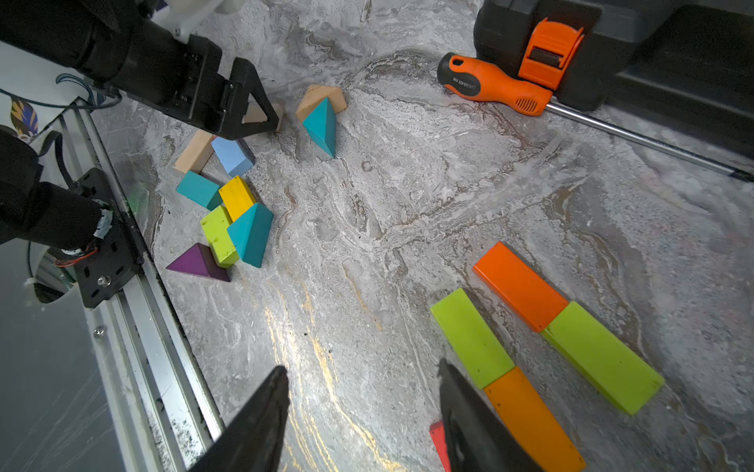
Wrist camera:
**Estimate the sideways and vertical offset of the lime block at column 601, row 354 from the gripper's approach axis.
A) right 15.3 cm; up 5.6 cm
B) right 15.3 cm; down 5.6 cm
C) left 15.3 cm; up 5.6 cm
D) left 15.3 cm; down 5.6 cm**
B

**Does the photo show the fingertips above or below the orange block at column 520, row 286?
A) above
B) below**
B

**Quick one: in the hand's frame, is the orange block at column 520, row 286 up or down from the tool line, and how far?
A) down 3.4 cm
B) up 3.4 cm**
A

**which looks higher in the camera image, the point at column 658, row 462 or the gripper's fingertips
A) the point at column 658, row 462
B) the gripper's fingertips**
B

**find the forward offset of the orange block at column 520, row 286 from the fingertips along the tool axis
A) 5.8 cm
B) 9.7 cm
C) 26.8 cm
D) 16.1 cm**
B

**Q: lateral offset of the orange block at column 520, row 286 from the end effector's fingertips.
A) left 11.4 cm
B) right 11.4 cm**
B

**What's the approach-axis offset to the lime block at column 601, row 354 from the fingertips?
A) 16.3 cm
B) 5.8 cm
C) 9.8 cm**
B

